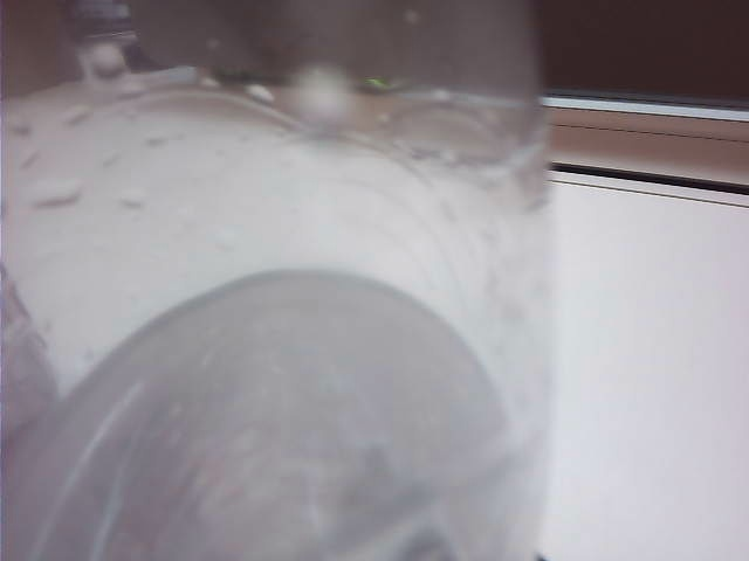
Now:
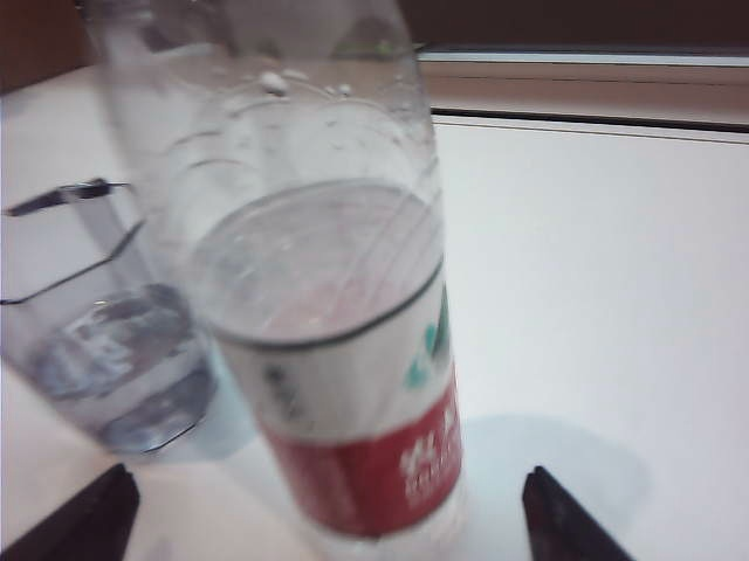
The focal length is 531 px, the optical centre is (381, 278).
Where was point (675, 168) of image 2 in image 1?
[676, 232]
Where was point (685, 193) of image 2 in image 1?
[685, 262]
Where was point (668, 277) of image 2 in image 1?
[660, 368]
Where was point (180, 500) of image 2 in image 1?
out of view
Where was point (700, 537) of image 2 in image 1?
out of view
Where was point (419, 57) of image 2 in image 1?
[408, 92]
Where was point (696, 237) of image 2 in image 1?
[697, 319]
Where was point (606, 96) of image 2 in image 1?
[604, 145]
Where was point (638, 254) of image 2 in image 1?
[625, 334]
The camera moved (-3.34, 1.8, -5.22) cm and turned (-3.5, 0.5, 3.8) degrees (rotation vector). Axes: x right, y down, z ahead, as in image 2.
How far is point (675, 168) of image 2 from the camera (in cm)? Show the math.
In image 1: (676, 232)
Lens distortion: small
Without the rotation = (676, 232) rotated by (3.5, -0.5, -3.8) degrees = (668, 180)
Parallax in y = 180 - 168 = 12 px
Pixels from centre = 180 - 278 = -98 px
Depth = (focal length * move down - pixels from centre * move ahead) / parallax = (531 * 1.8 - (-98) * (-5.22)) / 12 = (955.8 - 511.56) / 12 = 444.24 / 12 = 37.0 cm
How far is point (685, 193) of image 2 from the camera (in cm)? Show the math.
In image 1: (685, 262)
Lens distortion: small
Without the rotation = (685, 262) rotated by (3.5, -0.5, -3.8) degrees = (678, 210)
Parallax in y = 210 - 193 = 17 px
Pixels from centre = 210 - 278 = -68 px
Depth = (focal length * move down - pixels from centre * move ahead) / parallax = (531 * 1.8 - (-68) * (-5.22)) / 17 = (955.8 - 354.96) / 17 = 600.84 / 17 = 35.3 cm
